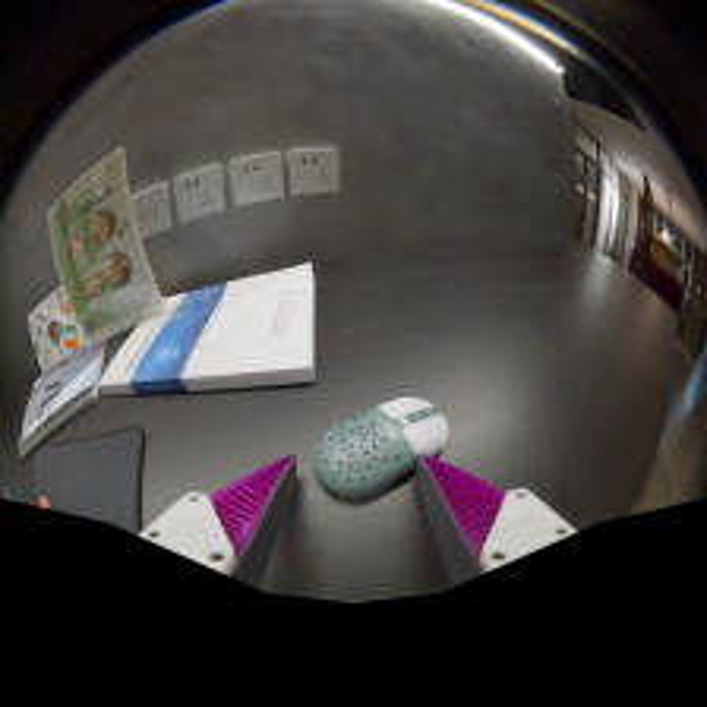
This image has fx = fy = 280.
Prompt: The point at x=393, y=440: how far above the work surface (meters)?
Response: 0.034

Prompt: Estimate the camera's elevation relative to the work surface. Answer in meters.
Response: 0.193

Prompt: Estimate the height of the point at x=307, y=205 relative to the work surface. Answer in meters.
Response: 0.125

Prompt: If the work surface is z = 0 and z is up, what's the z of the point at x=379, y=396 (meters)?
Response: 0.000

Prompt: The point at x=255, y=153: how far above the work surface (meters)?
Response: 0.240

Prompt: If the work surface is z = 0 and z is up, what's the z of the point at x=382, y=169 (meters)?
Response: 0.188

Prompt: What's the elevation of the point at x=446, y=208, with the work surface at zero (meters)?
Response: 0.107

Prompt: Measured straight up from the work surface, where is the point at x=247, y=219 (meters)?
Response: 0.119

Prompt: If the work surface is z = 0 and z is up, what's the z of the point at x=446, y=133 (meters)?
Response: 0.289

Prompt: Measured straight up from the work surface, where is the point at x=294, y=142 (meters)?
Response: 0.251

